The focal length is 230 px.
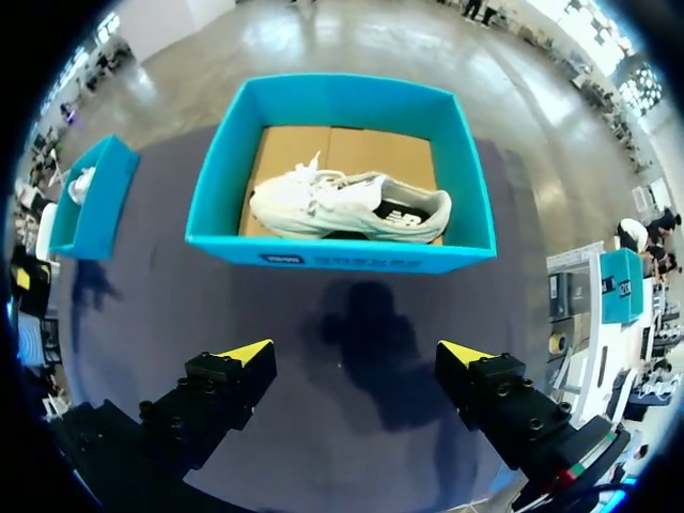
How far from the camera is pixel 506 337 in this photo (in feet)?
1.190

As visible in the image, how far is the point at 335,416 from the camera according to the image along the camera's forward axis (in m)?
0.310

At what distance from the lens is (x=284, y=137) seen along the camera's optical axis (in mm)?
383

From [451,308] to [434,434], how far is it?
0.251m

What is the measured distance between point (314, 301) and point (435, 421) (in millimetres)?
315

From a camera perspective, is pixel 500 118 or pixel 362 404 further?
pixel 500 118

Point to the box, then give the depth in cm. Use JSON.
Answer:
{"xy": [342, 254], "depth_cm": 24.9}

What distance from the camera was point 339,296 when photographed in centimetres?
34.7

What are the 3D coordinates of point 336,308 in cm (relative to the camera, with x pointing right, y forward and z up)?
(-3.2, 34.3, -7.1)

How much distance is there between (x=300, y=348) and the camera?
326 mm

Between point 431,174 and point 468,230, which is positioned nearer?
point 468,230

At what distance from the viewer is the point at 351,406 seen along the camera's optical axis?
1.038 ft

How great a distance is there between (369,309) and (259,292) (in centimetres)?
17.8

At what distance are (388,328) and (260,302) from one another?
0.686 feet

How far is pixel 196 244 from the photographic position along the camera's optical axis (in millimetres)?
211

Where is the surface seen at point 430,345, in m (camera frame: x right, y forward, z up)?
(0.123, 0.347, -0.140)

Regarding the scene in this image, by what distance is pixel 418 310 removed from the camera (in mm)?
355

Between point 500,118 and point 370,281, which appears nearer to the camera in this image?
point 370,281
